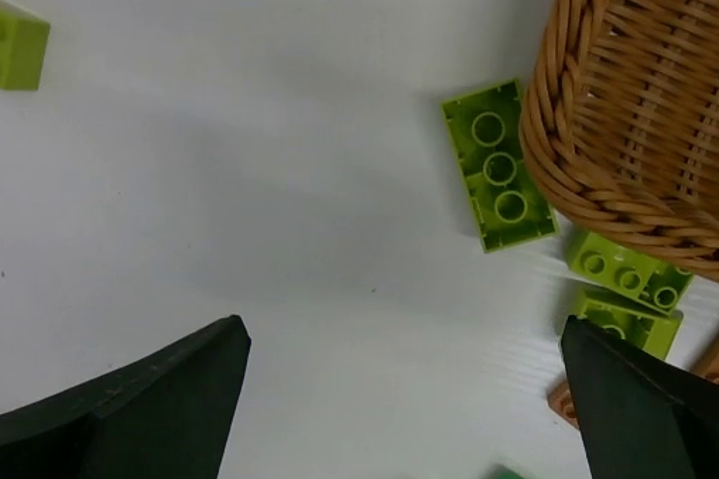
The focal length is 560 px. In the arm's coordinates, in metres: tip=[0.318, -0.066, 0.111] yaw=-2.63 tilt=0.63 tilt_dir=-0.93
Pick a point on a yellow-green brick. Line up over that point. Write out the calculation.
Yellow-green brick: at (9, 37)
Where the gripper would land: (433, 246)
Error right in the picture ≈ -0.176 m
Error up in the picture ≈ 0.091 m
Picture right, in the arm's axes = (cos(yaw), sin(yaw)) = (cos(-2.63), sin(-2.63)) = (-0.872, -0.490)
Picture up, in the arm's axes = (-sin(yaw), cos(yaw)) = (0.490, -0.872)
Move = error right · picture right + error up · picture up = -0.176 · (-0.872, -0.490) + 0.091 · (0.490, -0.872) = (0.198, 0.007) m
Goal = tip + move = (0.318, -0.066) + (0.198, 0.007) = (0.516, -0.059) m
Distance to move = √(0.198² + 0.007²) = 0.198 m
Lined up already (within 0.02 m)? 0.198 ≥ 0.02, so no
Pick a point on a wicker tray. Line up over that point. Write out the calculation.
Wicker tray: at (699, 89)
Where the gripper would land: (433, 246)
Error right in the picture ≈ 0.107 m
Error up in the picture ≈ 0.067 m
Picture right, in the arm's axes = (cos(yaw), sin(yaw)) = (cos(-2.63), sin(-2.63)) = (-0.872, -0.490)
Picture up, in the arm's axes = (-sin(yaw), cos(yaw)) = (0.490, -0.872)
Move = error right · picture right + error up · picture up = 0.107 · (-0.872, -0.490) + 0.067 · (0.490, -0.872) = (-0.060, -0.111) m
Goal = tip + move = (0.318, -0.066) + (-0.060, -0.111) = (0.258, -0.177) m
Distance to move = √((-0.060)² + (-0.111)²) = 0.126 m
Lined up already (within 0.02 m)? 0.126 ≥ 0.02, so no
